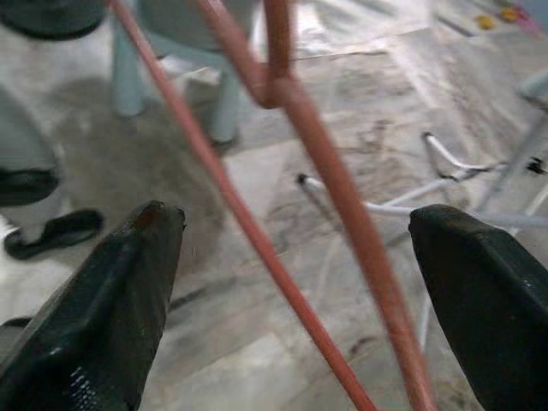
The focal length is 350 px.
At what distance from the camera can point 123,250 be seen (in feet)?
0.220

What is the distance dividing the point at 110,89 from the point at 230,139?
0.346m

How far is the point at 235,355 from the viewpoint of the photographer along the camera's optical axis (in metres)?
0.770

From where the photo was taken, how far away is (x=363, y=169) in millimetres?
1071

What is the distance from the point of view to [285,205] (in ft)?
3.093

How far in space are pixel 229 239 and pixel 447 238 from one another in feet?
2.656

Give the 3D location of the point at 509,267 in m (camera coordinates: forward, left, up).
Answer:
(0.064, -0.043, -0.012)

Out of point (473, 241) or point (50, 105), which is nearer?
point (473, 241)

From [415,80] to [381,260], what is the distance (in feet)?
4.573

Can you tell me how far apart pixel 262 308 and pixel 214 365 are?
162 millimetres

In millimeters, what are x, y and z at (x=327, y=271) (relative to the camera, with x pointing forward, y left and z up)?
(907, -140, -181)

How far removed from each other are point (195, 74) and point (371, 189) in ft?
2.049

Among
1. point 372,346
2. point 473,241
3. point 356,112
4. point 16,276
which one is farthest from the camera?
point 356,112

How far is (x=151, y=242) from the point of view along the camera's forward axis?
74mm

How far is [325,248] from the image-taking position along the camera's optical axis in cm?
93.1

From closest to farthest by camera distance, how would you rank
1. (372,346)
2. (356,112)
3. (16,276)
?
(16,276) → (372,346) → (356,112)

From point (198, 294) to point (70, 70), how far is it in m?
0.679

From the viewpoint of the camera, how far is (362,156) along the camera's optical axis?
42.89 inches

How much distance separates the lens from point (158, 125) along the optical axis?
92.9cm

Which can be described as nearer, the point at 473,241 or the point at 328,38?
the point at 473,241

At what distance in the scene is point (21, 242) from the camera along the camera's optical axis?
72.2 cm

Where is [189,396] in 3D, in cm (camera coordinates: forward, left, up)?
(71.3, 17.3, -39.8)

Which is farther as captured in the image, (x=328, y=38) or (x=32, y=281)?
(x=328, y=38)
